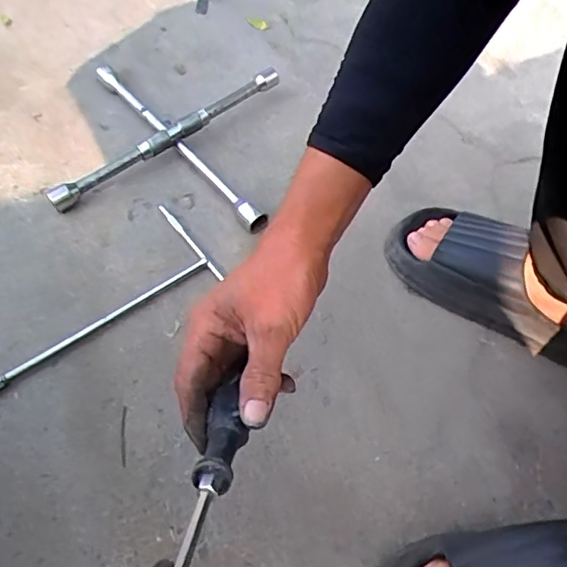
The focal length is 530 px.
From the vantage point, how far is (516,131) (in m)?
0.768

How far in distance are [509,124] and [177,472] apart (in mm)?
657

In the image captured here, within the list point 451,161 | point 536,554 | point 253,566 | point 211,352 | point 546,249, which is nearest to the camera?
point 211,352

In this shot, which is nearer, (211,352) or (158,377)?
(211,352)

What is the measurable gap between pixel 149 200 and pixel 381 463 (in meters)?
0.402

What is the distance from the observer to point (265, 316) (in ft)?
1.067

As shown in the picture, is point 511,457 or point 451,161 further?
point 451,161

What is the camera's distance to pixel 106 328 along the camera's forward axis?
55.6cm

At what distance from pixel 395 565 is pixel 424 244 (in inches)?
13.21

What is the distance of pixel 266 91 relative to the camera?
732 mm

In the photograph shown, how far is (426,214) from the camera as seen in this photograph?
0.647m

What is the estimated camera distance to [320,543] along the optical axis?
18.58 inches

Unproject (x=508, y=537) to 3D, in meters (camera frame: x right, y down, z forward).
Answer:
(0.182, 0.205, 0.427)

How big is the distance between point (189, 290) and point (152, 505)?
224 millimetres

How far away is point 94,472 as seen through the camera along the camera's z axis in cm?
49.0

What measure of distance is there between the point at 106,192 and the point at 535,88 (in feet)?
2.204

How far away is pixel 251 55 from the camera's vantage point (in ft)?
2.649

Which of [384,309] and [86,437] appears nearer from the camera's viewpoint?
[86,437]

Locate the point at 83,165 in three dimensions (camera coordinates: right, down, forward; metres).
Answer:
(-0.248, -0.146, 0.654)

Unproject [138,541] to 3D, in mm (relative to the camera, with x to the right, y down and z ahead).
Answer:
(-127, 225, 461)

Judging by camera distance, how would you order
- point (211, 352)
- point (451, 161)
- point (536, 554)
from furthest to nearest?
point (451, 161)
point (536, 554)
point (211, 352)

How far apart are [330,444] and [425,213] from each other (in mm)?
304

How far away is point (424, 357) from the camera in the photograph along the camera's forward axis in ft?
1.896
